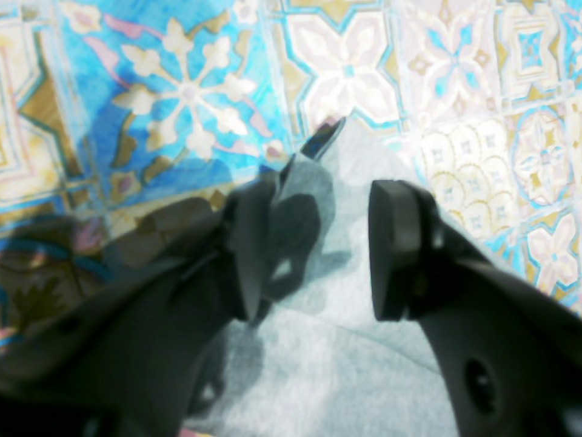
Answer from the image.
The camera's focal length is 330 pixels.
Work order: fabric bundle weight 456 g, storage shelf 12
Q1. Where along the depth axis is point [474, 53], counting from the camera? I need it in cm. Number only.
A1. 22.9

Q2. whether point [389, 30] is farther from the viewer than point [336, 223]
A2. yes

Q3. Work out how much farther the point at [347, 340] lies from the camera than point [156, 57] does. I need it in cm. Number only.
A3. 3.4

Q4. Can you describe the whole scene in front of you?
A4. My two dark gripper fingers are reaching toward a crumpled, pale grey-green piece of fabric. It lies on a surface with a colourful tile-like pattern in blue, white, yellow and pink. Part of the scene on the left is in shadow, while the right side is brightly lit.

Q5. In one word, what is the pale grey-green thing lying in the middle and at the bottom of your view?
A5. Cloth

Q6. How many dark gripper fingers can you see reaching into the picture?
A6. Two fingers

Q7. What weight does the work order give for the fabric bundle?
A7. 456 g

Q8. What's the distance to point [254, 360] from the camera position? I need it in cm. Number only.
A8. 16.9

